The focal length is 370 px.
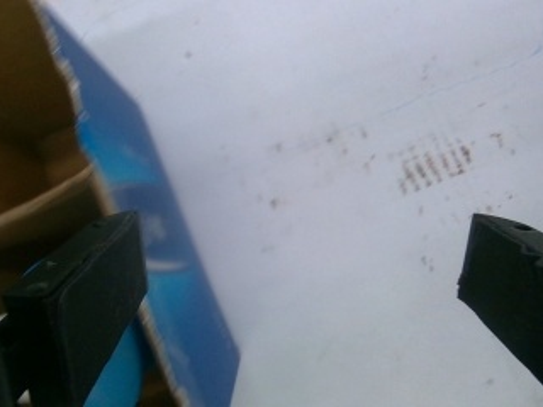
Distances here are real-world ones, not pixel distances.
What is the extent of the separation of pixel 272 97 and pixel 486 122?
0.20m

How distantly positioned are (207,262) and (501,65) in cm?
32.5

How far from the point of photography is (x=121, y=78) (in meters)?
0.33

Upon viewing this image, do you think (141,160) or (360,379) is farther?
(360,379)

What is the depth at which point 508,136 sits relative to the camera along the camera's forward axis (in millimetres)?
340

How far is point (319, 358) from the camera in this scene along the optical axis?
32.8 cm

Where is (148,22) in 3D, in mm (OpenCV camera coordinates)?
(-113, -166, 335)

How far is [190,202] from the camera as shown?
330 millimetres

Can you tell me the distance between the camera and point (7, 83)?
9.07 inches

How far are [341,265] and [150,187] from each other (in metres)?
0.18

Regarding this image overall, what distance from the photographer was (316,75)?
0.34 metres

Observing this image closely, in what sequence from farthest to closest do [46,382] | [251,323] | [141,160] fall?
[251,323], [141,160], [46,382]

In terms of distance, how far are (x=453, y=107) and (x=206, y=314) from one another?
28.3 cm

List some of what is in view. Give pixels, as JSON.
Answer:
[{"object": "blue bottle", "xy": [112, 373]}]

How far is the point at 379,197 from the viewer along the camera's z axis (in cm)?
33.4

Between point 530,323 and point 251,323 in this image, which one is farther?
point 251,323

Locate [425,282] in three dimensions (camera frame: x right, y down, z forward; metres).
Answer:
(0.138, 0.071, 0.333)

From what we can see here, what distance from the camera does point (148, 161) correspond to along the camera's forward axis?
278 mm
